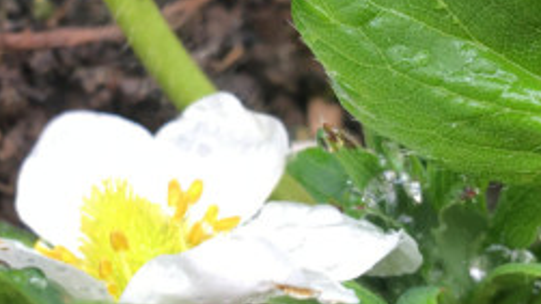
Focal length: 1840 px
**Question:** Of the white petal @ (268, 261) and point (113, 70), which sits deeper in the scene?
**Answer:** point (113, 70)

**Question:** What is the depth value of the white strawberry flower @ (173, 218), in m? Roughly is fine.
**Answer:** 0.11 meters

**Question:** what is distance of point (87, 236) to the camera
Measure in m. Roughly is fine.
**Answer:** 0.11 meters

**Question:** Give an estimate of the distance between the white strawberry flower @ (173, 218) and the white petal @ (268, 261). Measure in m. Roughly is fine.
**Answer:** 0.02 meters

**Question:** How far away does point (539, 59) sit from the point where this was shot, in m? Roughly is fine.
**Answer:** 0.10 meters

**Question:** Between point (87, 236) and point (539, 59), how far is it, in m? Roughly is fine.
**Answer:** 0.03 meters

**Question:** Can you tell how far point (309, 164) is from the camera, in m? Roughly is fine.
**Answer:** 0.12 meters

